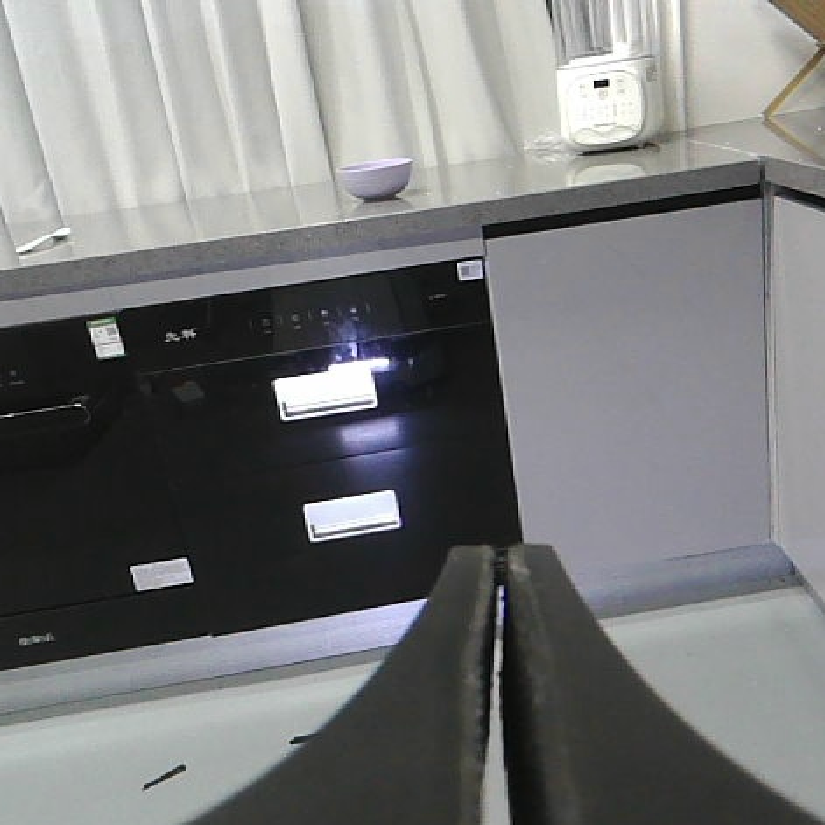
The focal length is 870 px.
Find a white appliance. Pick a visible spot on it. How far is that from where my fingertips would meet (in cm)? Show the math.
Where the fingertips would meet: pixel (505, 613), depth ≈ 12.0 cm
White appliance: pixel (612, 97), depth ≈ 168.0 cm
Ahead = object depth - fingertip depth = 168.0 - 12.0 = 156.0 cm
Right of the fingertips ≈ 20.5 cm
Down from the fingertips ≈ -60.1 cm
Distance = sqrt(ahead^2 + right^2 + down^2) = sqrt(156.0^2 + 20.5^2 + (-60.1)^2) = 168.4 cm
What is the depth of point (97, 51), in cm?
180.6
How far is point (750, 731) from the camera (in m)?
1.364
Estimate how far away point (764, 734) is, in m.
1.356
